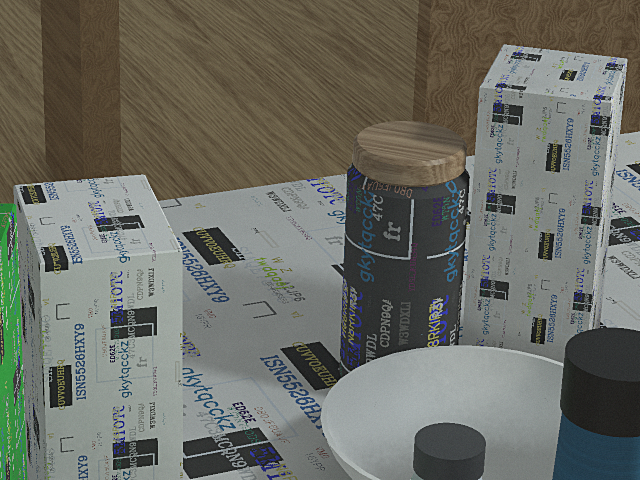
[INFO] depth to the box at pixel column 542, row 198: 103.3 cm.
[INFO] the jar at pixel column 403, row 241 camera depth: 103.4 cm.
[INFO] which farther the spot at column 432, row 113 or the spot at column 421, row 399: The spot at column 432, row 113.
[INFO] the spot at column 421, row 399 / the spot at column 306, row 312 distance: 15.1 cm.
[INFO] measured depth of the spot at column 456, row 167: 103.2 cm.
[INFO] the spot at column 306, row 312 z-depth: 118.4 cm.
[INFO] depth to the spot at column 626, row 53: 303.9 cm.
